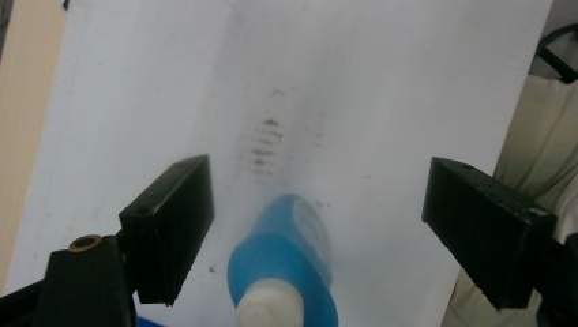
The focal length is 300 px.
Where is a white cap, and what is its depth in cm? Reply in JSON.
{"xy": [270, 308], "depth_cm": 13.1}
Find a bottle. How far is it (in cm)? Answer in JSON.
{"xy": [277, 271], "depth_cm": 15.6}
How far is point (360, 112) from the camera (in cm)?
31.4
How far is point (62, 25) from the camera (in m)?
0.363
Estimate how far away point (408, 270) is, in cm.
31.7
